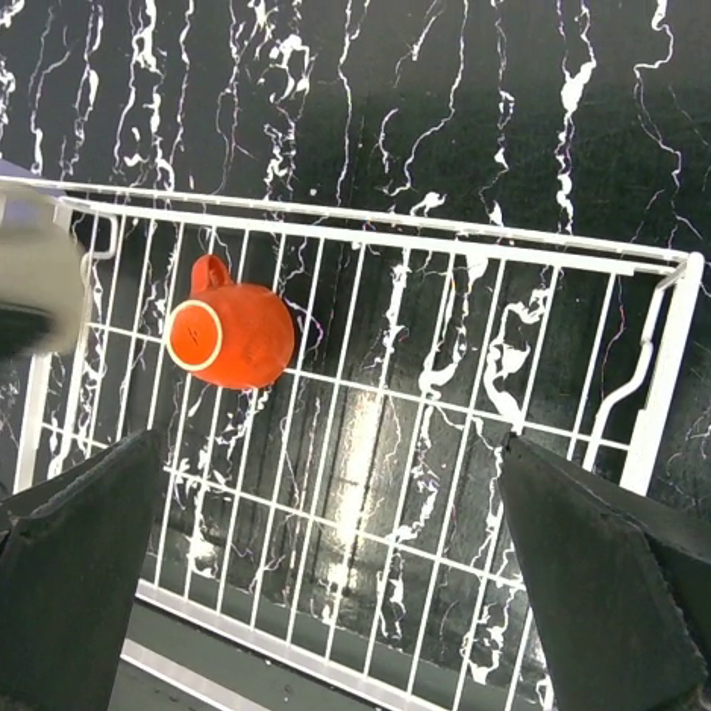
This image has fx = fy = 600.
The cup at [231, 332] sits 12.2 in from the camera.
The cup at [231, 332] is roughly 2.5 in across.
